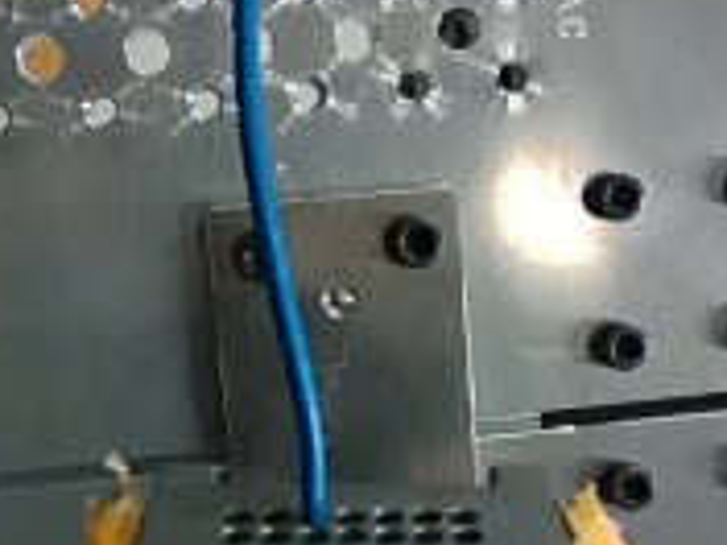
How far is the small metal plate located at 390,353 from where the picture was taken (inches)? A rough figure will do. ~10 in
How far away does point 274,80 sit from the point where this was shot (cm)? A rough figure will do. ~24 cm
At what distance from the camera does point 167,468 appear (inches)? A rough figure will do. ~10 in
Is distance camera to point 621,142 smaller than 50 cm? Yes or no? Yes
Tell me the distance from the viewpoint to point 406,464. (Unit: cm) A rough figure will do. ~25 cm
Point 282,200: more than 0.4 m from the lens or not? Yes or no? No
